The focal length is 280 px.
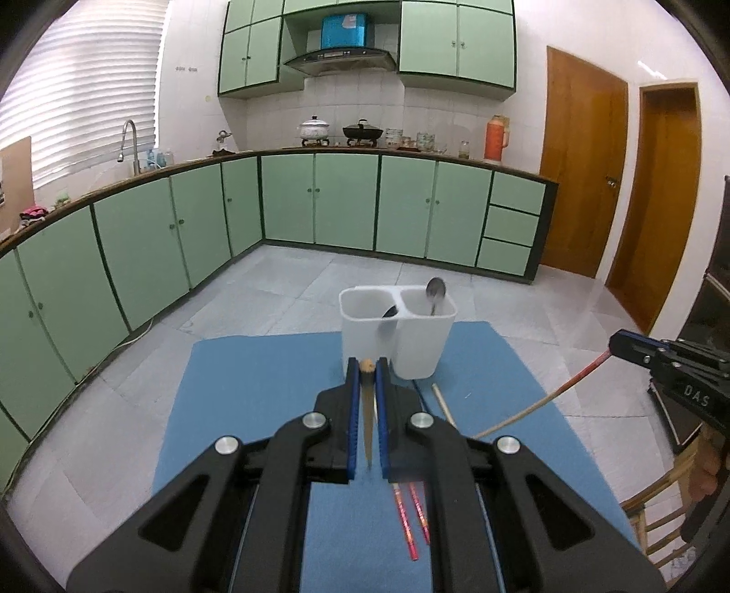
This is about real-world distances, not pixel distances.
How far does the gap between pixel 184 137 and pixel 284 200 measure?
3.344ft

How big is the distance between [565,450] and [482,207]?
1.670m

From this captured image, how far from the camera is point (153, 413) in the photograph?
779mm

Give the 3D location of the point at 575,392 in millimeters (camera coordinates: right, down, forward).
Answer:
(957, 431, 965)

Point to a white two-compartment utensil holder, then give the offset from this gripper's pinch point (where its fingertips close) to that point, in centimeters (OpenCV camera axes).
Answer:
[397,338], offset (4.1, 1.7, 23.2)

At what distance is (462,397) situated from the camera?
380 mm

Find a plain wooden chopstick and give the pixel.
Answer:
(367,411)

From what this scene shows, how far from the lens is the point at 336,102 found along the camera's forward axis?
1.982 m

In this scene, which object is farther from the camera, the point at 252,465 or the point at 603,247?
the point at 603,247

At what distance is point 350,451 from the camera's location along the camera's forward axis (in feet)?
0.238

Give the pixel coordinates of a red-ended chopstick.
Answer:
(539, 402)

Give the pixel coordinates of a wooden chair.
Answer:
(661, 511)

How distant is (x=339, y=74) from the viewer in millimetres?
1827

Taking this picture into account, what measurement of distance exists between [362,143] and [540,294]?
1726 mm

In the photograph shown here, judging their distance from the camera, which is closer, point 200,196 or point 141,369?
point 141,369

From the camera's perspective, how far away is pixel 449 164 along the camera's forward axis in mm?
1573

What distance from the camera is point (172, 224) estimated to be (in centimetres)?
121.7

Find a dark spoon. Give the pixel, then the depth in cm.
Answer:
[391, 311], 33.7 cm

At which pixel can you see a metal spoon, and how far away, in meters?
(436,292), 0.387 meters

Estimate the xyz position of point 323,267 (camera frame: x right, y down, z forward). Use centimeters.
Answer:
(-29.3, -21.0, 188.6)

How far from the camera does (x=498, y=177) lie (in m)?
1.520

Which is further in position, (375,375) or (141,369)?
(141,369)

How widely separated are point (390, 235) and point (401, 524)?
1.849m
